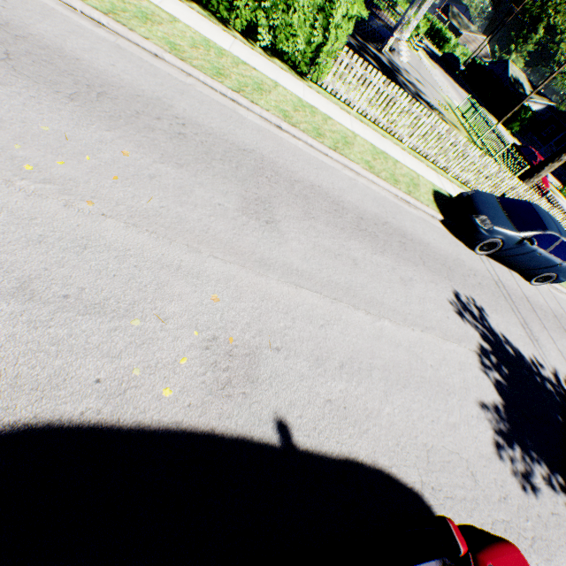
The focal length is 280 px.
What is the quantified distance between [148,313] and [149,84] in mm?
4505

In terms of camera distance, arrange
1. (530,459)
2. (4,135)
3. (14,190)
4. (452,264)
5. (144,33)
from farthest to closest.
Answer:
1. (452,264)
2. (144,33)
3. (530,459)
4. (4,135)
5. (14,190)

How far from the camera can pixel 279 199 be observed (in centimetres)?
518

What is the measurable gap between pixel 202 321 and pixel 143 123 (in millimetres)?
3451

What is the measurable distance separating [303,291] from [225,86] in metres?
5.08

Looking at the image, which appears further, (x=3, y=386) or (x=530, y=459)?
(x=530, y=459)

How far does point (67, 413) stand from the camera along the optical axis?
2291mm

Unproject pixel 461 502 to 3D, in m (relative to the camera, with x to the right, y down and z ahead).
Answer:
(2.34, 2.88, 3.71)

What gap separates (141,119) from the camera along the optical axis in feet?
14.7

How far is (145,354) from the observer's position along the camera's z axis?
2789 millimetres

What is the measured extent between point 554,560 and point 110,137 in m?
8.65

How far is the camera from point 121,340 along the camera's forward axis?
2.75 metres

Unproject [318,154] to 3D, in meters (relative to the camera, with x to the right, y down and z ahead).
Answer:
(0.88, -3.17, 6.98)

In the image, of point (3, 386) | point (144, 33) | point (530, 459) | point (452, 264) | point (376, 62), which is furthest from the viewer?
point (376, 62)

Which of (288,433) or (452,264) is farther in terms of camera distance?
(452,264)

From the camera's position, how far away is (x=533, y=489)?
452 centimetres

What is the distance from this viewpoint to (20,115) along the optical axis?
11.4ft

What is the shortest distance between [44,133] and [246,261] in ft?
9.58

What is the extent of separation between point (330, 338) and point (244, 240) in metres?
1.90

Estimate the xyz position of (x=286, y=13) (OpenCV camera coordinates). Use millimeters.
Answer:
(111, -7501, 7883)

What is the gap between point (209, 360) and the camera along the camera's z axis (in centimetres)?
306

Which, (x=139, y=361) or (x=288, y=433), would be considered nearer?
(x=139, y=361)

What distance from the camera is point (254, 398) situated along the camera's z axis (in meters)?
3.08
